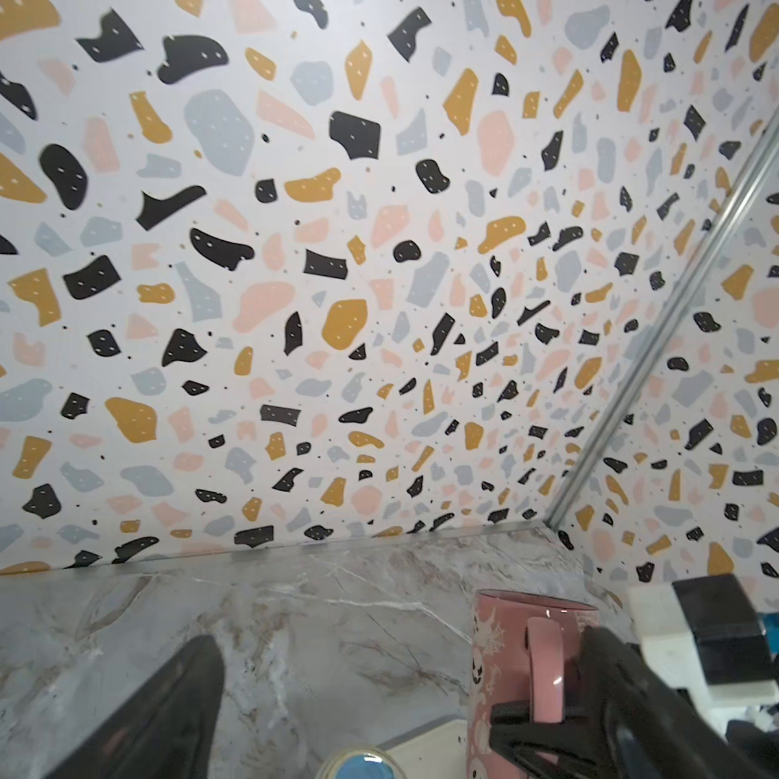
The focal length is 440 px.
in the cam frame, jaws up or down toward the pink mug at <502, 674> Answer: Down, toward the pink mug at <502, 674>.
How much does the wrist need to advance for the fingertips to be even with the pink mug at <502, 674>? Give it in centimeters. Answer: That'd be 11.4 centimetres.
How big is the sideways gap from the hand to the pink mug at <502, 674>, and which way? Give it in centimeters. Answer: Best guess: 6.5 centimetres to the right.
